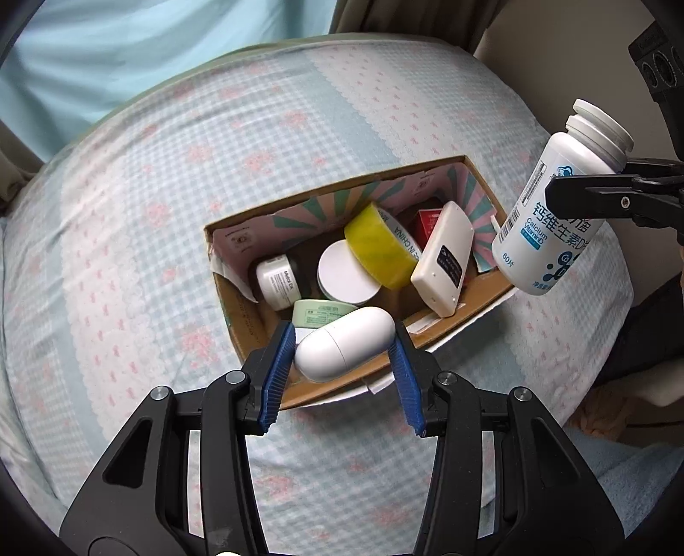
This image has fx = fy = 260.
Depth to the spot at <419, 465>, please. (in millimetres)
252 mm

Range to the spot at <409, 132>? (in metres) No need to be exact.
0.42 m

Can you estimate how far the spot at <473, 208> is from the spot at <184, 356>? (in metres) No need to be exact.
0.41 m

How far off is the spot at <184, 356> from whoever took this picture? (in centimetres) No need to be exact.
26 cm

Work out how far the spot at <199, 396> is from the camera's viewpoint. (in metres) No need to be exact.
0.07 m

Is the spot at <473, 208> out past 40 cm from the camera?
No

